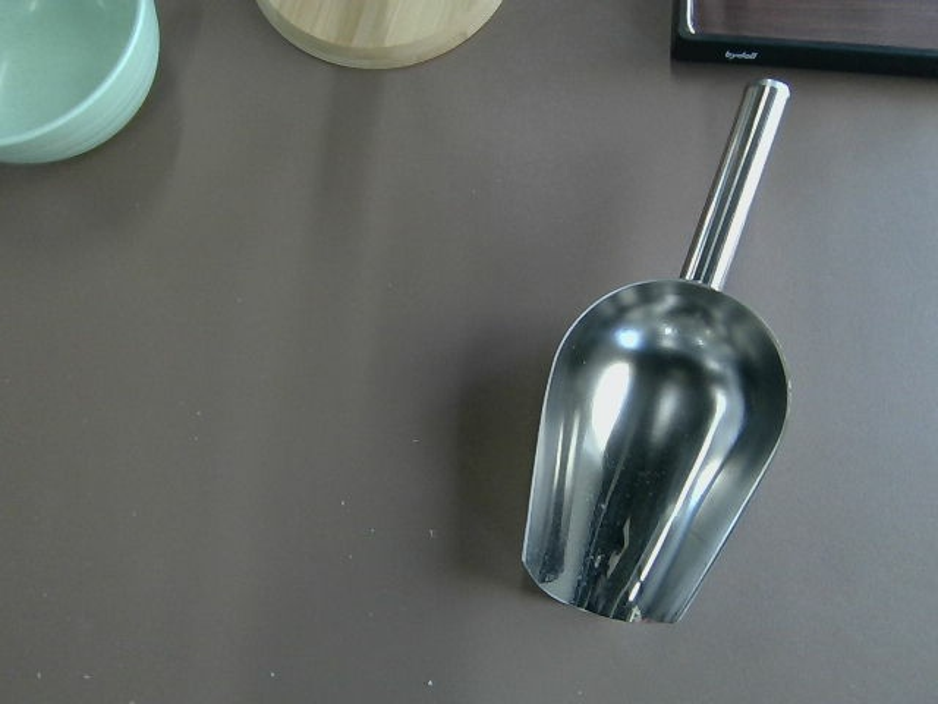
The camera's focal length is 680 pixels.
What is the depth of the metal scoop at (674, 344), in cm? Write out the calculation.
Actual size ≈ 8.6 cm
Edge pixels: (575, 322), (785, 370)
Size in the image = sqrt((785 - 575)^2 + (370 - 322)^2) = 215 px
Distance = focal length * actual size / size in the image = 680 * 8.6 / 215 = 27.2 cm
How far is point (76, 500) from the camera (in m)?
0.320
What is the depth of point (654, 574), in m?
0.282
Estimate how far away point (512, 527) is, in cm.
30.9
